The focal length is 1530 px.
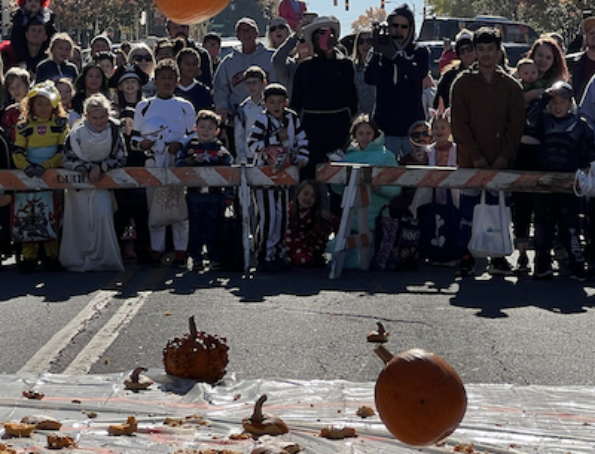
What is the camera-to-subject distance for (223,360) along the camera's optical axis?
9364 millimetres

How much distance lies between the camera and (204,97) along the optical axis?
17.3 metres

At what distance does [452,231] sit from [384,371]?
8981 mm

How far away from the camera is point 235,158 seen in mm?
16667

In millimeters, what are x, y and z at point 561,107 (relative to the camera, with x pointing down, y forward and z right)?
(-1145, 14861, 2543)

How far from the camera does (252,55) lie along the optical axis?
1827cm

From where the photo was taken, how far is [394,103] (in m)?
16.7

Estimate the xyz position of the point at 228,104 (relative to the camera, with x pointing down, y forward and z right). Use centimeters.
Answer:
(-143, 1794, -81)

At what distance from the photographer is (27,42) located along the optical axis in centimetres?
1851

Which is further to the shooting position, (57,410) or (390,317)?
(390,317)

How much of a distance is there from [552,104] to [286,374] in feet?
20.3

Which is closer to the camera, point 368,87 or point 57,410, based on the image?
point 57,410

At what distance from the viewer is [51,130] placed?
51.6 ft

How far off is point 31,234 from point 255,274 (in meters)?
2.30

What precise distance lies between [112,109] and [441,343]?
6.42m

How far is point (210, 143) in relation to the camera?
51.8ft

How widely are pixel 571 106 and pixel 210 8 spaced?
13.7 feet

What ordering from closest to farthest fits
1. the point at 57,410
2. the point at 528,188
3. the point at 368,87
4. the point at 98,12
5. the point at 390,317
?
the point at 57,410
the point at 390,317
the point at 528,188
the point at 368,87
the point at 98,12

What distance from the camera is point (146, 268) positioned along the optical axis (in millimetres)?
15389

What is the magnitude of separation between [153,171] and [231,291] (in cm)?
223

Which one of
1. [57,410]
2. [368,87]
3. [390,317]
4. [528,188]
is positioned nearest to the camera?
[57,410]

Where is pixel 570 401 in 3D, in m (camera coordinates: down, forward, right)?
(1.00, 8.77, 1.56)

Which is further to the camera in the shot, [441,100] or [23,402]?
[441,100]
